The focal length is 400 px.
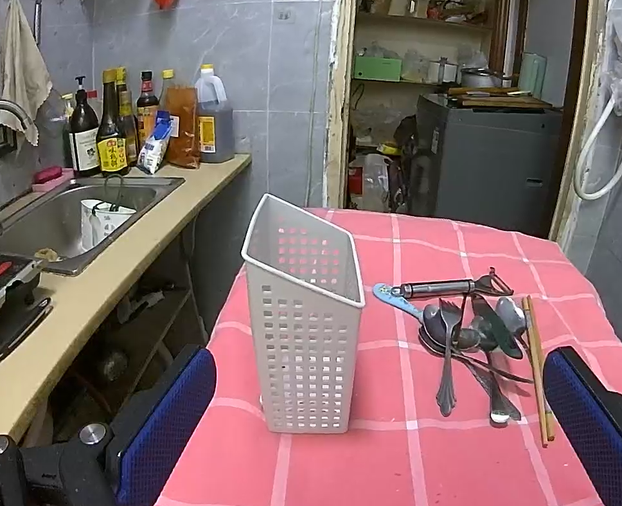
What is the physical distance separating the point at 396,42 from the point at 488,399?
2.192 meters

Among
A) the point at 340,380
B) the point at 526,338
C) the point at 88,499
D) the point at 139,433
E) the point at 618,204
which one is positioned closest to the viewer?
the point at 88,499

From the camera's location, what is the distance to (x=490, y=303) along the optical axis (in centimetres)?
47.1

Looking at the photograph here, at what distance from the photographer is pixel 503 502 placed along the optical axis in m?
0.237

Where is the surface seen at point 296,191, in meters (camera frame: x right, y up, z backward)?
(-0.042, 0.171, -1.099)

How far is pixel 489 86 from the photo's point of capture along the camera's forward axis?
1459 mm

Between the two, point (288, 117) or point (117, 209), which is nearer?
point (117, 209)

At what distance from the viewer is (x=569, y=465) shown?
0.828 ft

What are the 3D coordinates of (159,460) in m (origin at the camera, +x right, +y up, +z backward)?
(-0.037, -0.048, -0.079)

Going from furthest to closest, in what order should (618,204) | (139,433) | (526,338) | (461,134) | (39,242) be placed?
(461,134) → (618,204) → (39,242) → (526,338) → (139,433)

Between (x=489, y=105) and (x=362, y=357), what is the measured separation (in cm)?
124.1

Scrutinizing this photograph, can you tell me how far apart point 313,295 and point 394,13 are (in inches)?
88.60

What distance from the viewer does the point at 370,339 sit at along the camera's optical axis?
416 mm

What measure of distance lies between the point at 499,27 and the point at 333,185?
1554mm

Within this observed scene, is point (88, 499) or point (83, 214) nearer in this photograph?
point (88, 499)

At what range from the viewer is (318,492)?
0.855 ft

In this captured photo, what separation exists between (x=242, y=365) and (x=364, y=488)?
0.165 meters

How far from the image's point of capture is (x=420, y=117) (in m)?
1.669

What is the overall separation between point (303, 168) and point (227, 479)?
35.35 inches

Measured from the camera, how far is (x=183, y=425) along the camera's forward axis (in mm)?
93

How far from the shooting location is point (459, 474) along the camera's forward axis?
0.268 metres

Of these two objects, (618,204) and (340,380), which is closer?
(340,380)

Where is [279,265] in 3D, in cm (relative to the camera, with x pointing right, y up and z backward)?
(-2.8, -1.1, -36.0)
